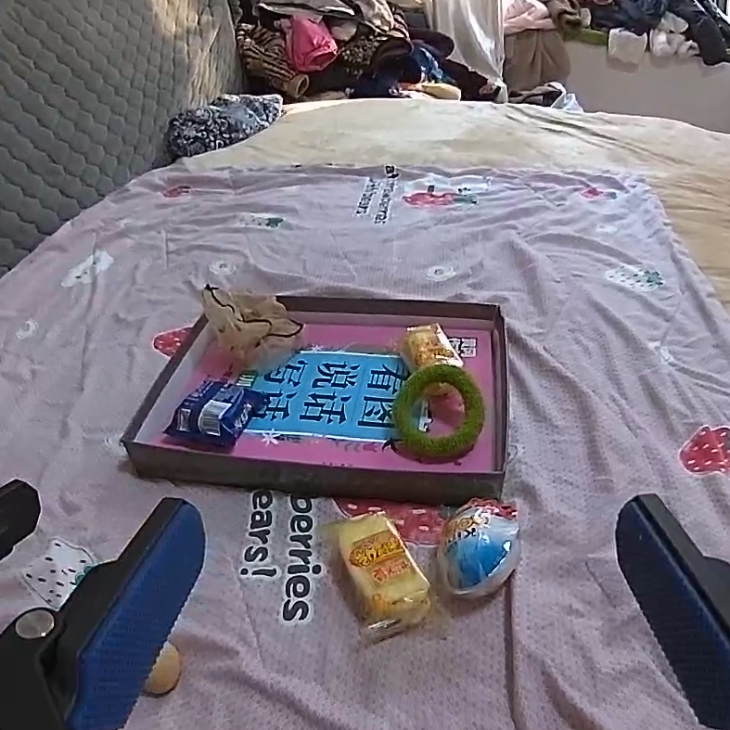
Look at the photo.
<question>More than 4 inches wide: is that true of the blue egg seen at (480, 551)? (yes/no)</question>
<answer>no</answer>
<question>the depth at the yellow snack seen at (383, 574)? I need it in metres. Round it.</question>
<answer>about 0.31 metres</answer>
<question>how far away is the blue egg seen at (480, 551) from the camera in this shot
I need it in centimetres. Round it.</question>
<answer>about 31 centimetres</answer>
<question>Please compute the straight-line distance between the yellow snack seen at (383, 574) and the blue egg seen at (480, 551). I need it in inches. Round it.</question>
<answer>about 2 inches</answer>
